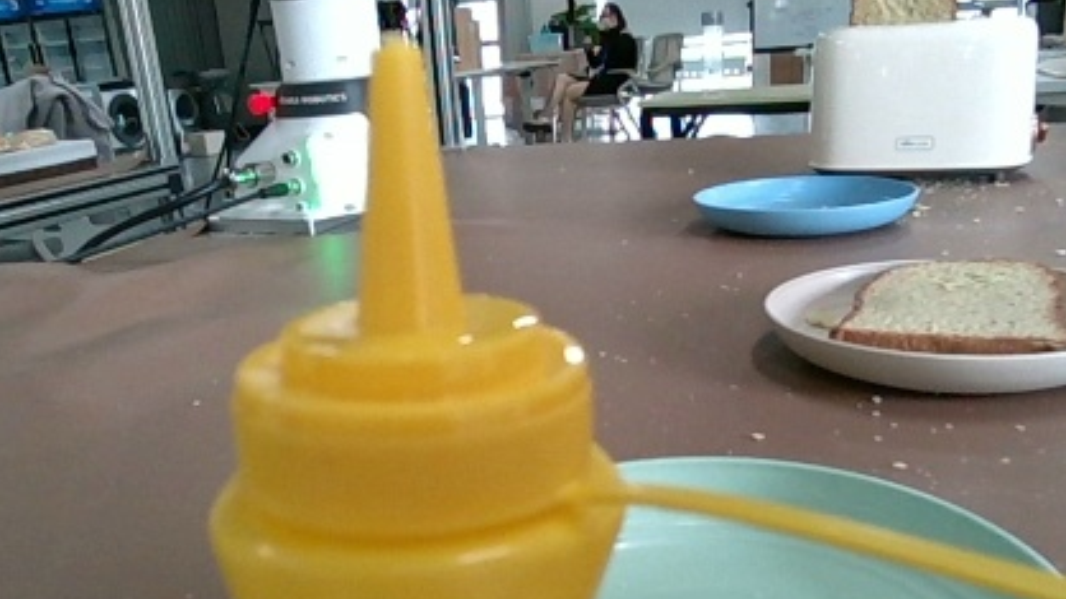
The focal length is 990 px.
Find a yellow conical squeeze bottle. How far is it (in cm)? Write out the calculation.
Location: (409, 559)
Opposite edges: (239, 473), (597, 582)
Span in the image = sqrt((597 - 239)^2 + (582 - 473)^2) = 374 px
Physical span ≈ 3.5 cm
Depth = focal length * physical span / span in the image = 990 * 3.5 / 374 = 9.3 cm
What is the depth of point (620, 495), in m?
0.096
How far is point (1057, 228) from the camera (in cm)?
81.6
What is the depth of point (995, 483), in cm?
38.9
